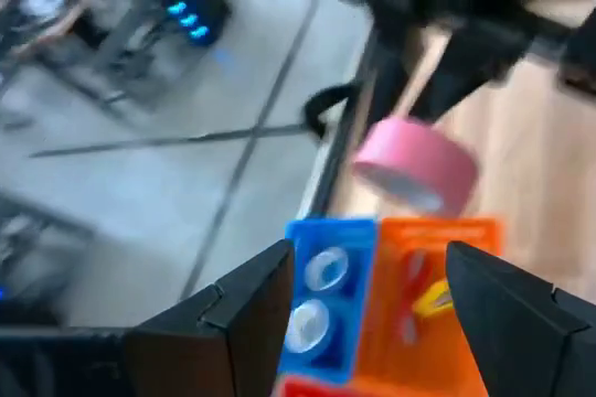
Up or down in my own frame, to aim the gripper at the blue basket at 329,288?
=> Down.
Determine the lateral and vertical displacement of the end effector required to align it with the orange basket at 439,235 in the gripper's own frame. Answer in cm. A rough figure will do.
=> 8 centimetres to the right, then 9 centimetres down.
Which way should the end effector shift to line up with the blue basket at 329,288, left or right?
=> Left.
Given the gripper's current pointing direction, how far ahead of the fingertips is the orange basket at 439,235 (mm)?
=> Approximately 213 millimetres.
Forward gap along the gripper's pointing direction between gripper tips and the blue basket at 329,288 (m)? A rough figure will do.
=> Approximately 0.22 metres.
